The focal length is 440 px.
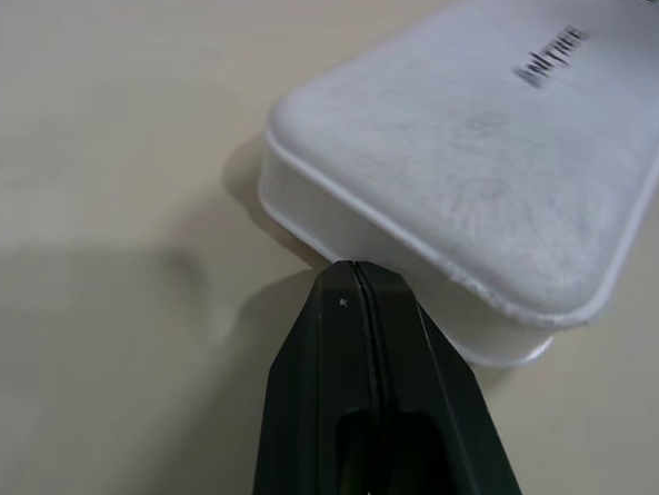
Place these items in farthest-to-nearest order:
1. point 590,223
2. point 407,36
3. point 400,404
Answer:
point 407,36, point 590,223, point 400,404

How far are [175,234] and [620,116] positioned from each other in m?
0.128

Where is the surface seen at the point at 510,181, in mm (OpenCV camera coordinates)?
(39, -14, 94)

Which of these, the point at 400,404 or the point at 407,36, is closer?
the point at 400,404

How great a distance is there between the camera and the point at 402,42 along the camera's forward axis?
125 mm

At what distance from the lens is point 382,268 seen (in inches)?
3.61

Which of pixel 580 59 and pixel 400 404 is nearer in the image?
pixel 400 404

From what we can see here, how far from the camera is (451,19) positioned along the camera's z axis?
138 millimetres

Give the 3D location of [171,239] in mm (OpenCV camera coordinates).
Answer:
(-43, -2, 119)

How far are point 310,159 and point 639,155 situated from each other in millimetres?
87

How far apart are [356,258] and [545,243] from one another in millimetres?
38

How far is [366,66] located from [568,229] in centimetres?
6.3

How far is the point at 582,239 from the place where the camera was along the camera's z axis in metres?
0.088

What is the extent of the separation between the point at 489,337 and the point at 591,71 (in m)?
0.097

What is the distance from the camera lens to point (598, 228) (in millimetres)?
91

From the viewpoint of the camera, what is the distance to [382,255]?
0.300 feet

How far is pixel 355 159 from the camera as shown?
0.295 feet

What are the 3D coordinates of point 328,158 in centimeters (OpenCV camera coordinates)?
(0.0, -1.8, 9.0)

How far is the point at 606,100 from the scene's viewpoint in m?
0.125

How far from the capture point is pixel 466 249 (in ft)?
0.264

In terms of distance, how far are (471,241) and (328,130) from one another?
38 millimetres

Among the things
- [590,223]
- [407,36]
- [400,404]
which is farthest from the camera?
[407,36]

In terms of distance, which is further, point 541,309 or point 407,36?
point 407,36
